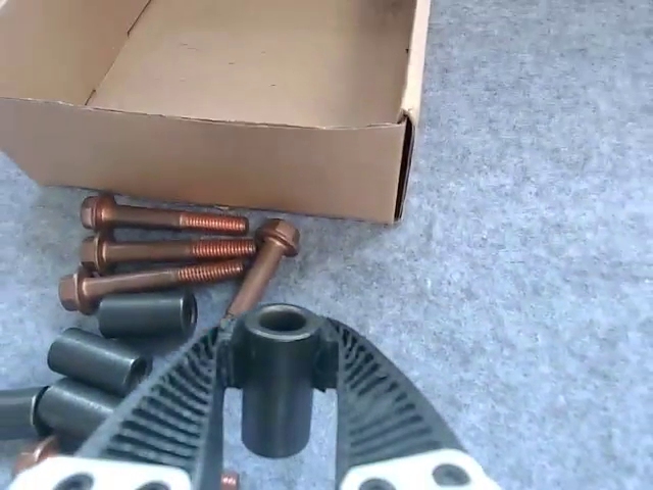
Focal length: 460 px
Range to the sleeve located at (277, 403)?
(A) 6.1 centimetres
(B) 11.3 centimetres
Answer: B
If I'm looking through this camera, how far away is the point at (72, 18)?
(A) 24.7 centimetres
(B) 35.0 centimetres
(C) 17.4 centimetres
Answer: A
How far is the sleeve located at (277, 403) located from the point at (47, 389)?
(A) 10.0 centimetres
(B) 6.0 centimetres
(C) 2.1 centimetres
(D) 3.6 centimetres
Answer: A
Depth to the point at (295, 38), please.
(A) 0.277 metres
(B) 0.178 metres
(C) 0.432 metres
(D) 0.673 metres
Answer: A
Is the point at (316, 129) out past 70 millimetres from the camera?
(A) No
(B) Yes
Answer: B
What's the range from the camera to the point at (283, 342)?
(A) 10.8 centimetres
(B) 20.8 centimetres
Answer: A
